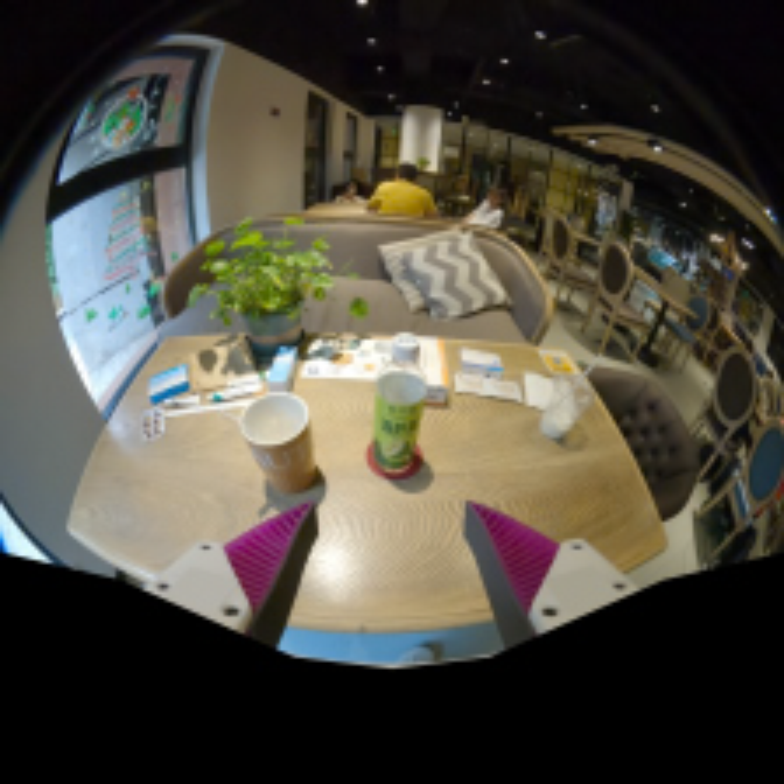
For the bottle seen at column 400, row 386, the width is 5.4 cm.
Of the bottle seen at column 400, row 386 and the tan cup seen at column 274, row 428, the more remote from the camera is the tan cup.
